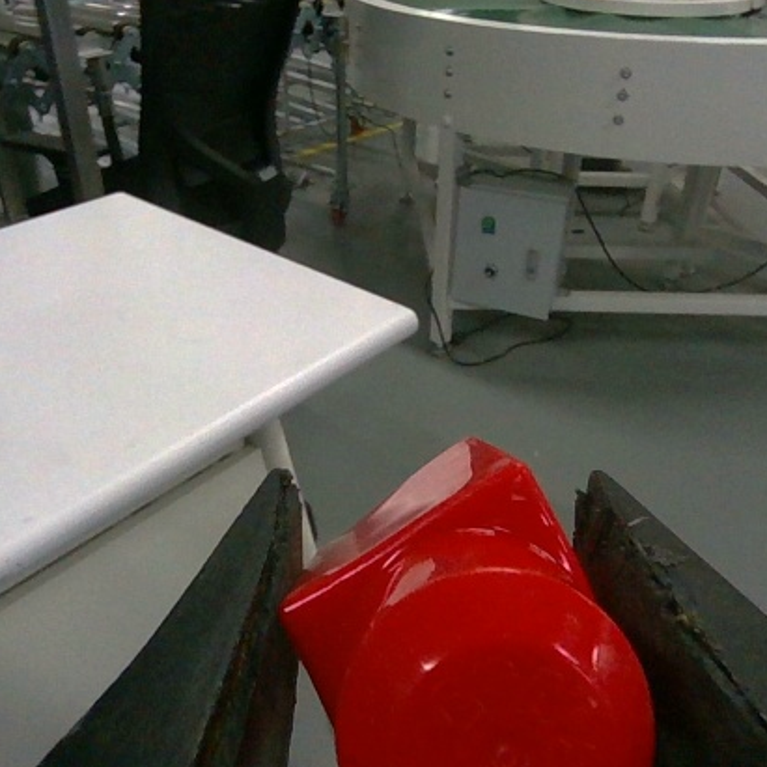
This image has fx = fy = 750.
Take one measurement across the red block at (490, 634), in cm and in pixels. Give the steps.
Physical size ≈ 2.9 cm
Opposite edges: (321, 700), (594, 594)
Apparent size = √((594 - 321)² + (700 - 594)²) = 293 px
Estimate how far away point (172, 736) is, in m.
0.061
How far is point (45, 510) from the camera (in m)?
0.468
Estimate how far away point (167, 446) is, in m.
0.521
